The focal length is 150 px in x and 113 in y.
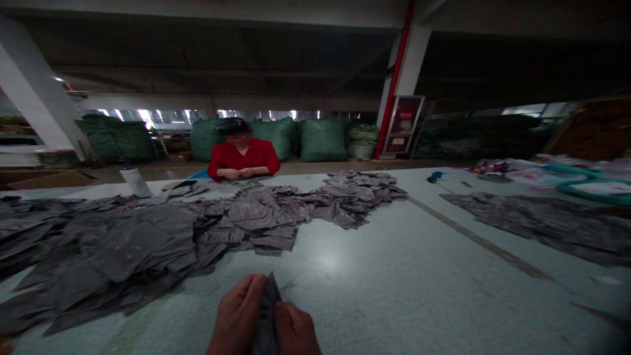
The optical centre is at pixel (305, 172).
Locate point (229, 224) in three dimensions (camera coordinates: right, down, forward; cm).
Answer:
(-25.9, 23.5, 51.8)

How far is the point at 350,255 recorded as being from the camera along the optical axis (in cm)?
44.9

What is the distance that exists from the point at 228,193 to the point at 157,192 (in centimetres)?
46.0

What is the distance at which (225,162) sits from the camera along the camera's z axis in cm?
110.1

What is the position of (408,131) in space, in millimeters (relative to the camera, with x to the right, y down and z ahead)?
(3522, -1839, 5106)

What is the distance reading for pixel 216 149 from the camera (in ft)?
3.66

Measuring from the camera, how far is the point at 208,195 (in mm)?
849

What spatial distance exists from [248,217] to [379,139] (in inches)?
211.99

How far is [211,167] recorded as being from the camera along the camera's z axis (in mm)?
1062

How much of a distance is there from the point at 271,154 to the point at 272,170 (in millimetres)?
162

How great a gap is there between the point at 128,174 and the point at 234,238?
859 mm

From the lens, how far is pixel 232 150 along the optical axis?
1.14m

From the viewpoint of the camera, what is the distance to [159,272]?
1.160 ft

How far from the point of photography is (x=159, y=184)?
3.463 ft

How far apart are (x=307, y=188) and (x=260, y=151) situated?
51.1 centimetres

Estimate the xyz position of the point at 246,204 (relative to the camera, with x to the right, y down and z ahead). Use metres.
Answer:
(-0.246, 0.179, 0.636)

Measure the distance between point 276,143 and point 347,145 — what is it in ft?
8.05

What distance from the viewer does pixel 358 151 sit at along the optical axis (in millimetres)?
5019
